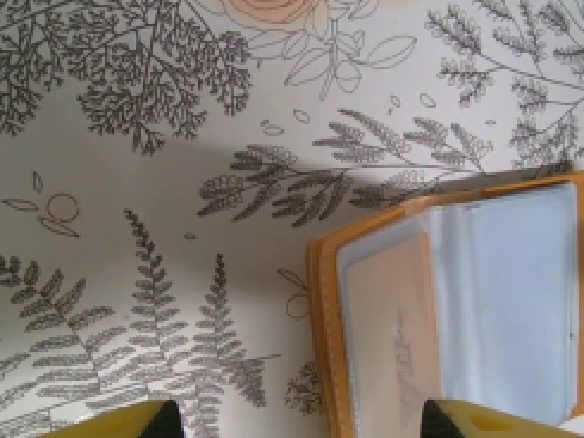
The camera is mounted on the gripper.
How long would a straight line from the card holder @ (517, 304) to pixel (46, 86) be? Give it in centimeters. 16.5 centimetres.
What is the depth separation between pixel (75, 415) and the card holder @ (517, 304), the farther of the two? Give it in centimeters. 4.8 centimetres.
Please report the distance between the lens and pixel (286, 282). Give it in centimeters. 15.2 centimetres.
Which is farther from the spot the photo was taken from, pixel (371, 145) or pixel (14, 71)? Pixel (371, 145).
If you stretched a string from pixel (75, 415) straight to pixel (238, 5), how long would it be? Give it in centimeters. 12.1 centimetres.
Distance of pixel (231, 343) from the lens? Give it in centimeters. 14.6 centimetres.
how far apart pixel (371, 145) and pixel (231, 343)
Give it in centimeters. 7.6 centimetres.
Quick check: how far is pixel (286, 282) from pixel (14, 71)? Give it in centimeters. 9.1 centimetres.
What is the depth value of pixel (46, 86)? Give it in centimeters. 12.3 centimetres.
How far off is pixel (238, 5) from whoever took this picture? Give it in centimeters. 14.1 centimetres.
